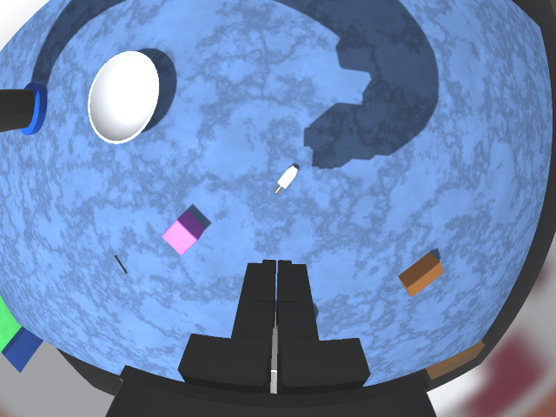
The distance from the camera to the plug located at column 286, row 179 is 22.7 cm.
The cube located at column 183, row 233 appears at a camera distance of 22.3 cm.
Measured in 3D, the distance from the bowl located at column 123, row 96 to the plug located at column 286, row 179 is 21.7 cm.
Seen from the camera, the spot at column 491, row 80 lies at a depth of 18.7 cm.
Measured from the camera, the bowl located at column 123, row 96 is 19.4 cm away.
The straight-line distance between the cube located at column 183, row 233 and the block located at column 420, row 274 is 31.4 cm.
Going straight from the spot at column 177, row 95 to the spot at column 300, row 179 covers 16.5 cm.
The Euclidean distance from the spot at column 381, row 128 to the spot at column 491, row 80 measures 24.1 cm.
